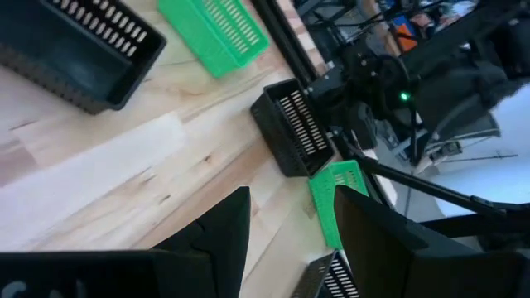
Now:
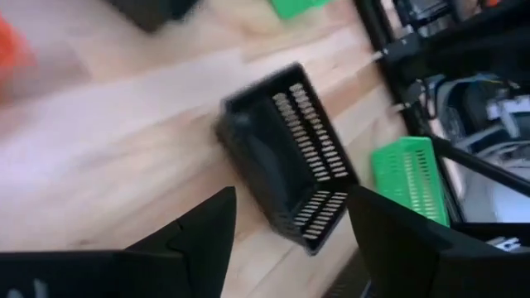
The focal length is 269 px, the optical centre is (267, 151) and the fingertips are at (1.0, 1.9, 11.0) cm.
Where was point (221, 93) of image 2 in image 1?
[164, 153]
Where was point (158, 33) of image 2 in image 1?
[101, 115]
